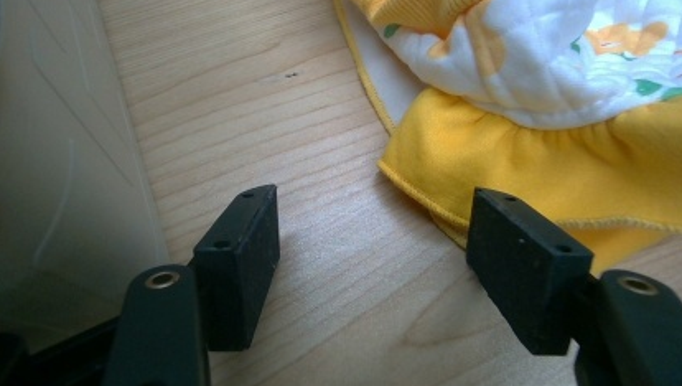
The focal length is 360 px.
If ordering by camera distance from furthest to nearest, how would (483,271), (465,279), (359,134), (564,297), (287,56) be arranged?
(287,56) > (359,134) > (465,279) > (483,271) > (564,297)

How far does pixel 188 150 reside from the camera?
0.420 ft

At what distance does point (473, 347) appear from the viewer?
0.333ft

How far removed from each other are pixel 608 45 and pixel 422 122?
8.1 centimetres

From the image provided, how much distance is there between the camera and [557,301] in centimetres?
6.6

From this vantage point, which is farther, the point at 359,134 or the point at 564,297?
the point at 359,134

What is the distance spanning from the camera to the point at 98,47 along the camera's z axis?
12.9 centimetres

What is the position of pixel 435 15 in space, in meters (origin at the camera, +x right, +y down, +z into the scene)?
(0.032, -0.060, 0.122)

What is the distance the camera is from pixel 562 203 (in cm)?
10.0

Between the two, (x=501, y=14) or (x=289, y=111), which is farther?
(x=289, y=111)

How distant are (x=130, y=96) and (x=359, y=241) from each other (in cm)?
10.7

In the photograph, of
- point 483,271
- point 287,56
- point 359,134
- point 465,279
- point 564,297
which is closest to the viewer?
point 564,297

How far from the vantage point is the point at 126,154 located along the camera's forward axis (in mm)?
106

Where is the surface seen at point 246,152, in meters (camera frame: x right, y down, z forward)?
(-0.034, -0.014, 0.128)

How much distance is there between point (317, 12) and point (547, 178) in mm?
126

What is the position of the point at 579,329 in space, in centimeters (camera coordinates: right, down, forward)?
(4.3, 2.4, 6.4)

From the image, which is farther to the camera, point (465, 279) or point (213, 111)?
point (213, 111)

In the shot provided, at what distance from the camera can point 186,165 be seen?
125mm

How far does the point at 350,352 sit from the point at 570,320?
5.7cm

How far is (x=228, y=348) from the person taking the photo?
70 mm

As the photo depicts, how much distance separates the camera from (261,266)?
80 millimetres

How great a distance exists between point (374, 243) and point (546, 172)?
54 millimetres

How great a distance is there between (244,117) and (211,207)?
0.038 metres
